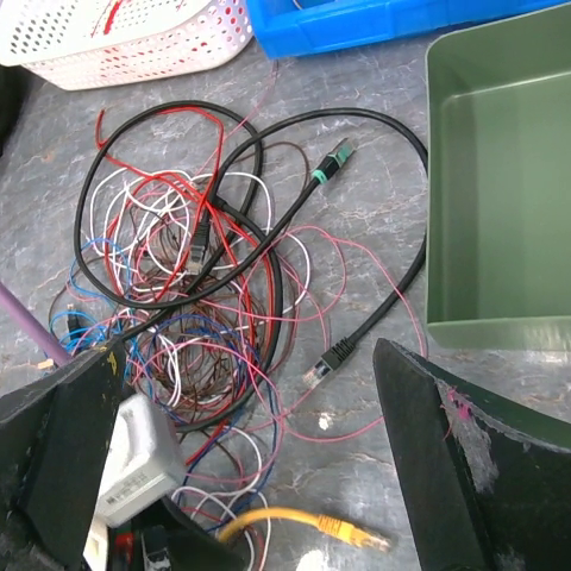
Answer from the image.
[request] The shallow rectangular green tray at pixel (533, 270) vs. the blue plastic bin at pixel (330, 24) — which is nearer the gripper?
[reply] The shallow rectangular green tray — that one's closer.
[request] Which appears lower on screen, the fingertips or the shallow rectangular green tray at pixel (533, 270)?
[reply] In the photo, the fingertips appear lower than the shallow rectangular green tray at pixel (533, 270).
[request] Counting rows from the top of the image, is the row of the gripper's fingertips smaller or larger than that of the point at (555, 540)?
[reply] The row number is smaller for the gripper's fingertips.
